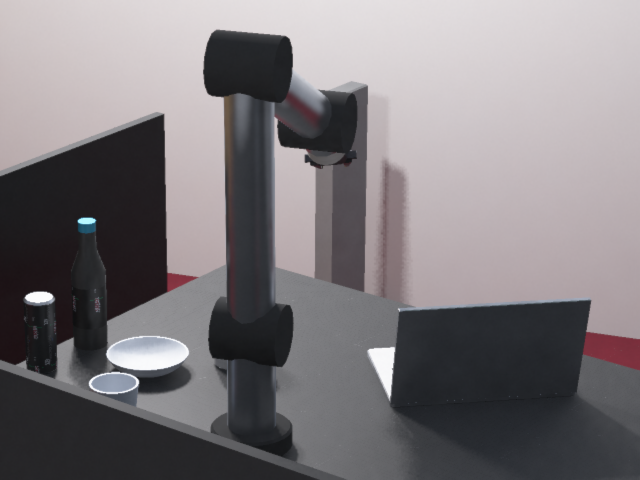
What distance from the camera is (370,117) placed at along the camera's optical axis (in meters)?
5.87

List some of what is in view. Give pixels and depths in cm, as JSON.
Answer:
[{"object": "bottle", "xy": [88, 291], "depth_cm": 368.7}, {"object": "laptop", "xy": [484, 352], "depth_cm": 348.3}]

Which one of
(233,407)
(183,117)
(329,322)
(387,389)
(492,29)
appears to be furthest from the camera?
(183,117)

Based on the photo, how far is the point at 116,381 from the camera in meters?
3.38

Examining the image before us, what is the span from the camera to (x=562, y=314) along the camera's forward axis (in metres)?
3.46

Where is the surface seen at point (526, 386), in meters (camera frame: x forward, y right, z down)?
(3.542, 0.343, 0.243)

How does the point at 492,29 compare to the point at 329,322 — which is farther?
the point at 492,29

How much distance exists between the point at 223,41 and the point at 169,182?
9.951 ft

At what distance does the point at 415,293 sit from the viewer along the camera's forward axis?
19.709 feet

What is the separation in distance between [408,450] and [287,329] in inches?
10.98

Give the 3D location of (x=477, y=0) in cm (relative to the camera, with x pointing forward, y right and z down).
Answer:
(564.9, 41.7, -63.5)

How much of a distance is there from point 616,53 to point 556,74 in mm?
173

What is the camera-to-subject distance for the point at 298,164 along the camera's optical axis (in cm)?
598.8

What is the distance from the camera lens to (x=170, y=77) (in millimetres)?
6026

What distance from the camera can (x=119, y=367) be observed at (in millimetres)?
3597

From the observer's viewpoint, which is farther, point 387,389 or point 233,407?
point 387,389

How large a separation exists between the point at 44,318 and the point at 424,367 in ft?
2.13

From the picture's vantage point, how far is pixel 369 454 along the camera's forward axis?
3.37 metres
